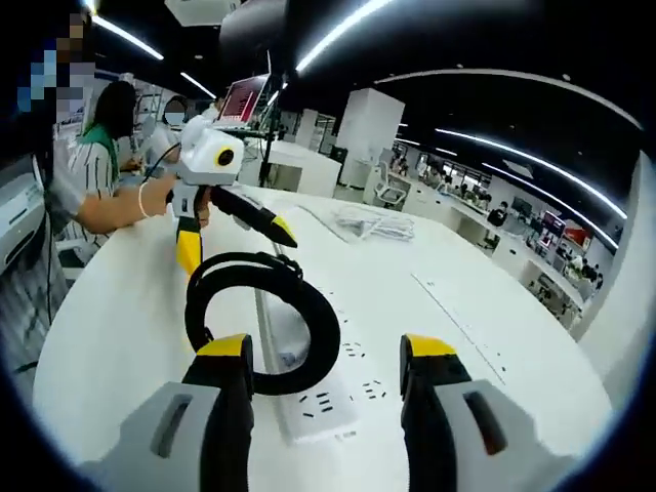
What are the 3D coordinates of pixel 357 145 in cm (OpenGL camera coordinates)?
(61.7, 203.0, -405.6)

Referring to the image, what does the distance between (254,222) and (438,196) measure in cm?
289.0

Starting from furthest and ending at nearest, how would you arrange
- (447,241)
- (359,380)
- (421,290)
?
(447,241), (421,290), (359,380)

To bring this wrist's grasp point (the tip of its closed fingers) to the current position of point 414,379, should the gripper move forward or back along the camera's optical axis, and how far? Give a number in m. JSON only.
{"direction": "back", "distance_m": 0.058}

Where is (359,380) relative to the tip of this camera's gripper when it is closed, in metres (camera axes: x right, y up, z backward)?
(0.015, -0.057, -0.024)

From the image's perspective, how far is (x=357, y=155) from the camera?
412.7cm

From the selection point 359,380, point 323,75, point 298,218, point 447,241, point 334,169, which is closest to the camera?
point 359,380

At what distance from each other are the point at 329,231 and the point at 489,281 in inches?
19.58

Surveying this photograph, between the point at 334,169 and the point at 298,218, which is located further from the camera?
the point at 334,169

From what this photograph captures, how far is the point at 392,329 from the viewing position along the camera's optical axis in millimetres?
261

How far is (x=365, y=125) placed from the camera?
3927 mm

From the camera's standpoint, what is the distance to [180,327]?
17.3cm

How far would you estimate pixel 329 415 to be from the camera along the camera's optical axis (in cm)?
12.0

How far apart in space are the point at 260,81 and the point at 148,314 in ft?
2.964

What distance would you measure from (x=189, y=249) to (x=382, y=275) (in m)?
0.318

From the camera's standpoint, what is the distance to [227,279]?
0.107 meters

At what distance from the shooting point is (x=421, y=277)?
41.5 cm

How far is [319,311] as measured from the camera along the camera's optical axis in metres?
0.117

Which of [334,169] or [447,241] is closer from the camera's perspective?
[447,241]

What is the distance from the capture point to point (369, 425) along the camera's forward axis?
117mm

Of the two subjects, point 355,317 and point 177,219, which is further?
point 355,317

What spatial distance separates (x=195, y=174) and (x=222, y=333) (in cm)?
17.7

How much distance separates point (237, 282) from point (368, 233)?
410mm

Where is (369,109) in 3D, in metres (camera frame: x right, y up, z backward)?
(0.880, 2.801, -3.779)

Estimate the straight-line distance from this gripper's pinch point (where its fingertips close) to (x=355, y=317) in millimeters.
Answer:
149

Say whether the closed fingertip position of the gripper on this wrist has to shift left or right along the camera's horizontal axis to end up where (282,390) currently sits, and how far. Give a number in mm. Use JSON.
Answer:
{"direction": "left", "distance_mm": 41}

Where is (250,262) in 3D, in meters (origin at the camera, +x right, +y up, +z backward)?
(-0.042, -0.010, -0.114)
